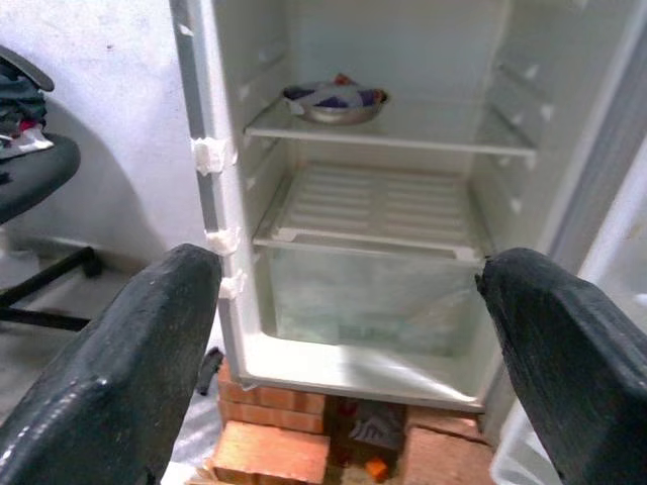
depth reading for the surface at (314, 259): 0.630 meters
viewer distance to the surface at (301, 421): 0.764 meters
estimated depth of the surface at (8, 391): 0.894 meters
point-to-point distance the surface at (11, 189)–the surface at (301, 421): 0.718 meters
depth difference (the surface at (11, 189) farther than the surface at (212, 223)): 0.275 meters
